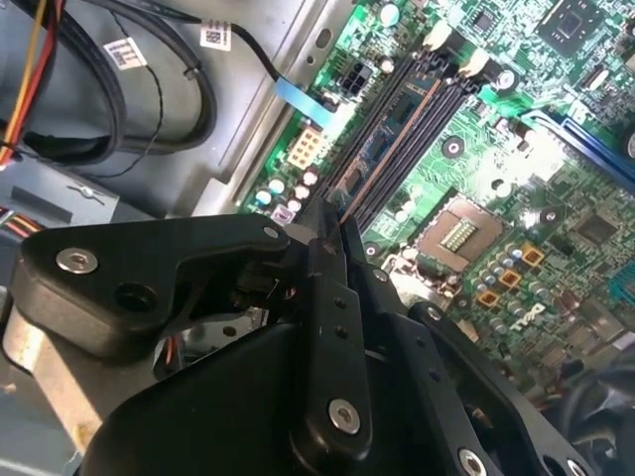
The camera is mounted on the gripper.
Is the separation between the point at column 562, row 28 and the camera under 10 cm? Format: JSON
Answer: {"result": false}
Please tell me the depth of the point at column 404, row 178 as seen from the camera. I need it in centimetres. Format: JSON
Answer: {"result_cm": 21}
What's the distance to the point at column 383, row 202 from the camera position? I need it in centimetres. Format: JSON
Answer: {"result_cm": 22}
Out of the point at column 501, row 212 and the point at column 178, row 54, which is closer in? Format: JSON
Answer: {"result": "point at column 178, row 54"}
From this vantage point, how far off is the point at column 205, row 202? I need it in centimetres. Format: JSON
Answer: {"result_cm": 23}
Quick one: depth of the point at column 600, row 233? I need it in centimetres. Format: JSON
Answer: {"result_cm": 23}
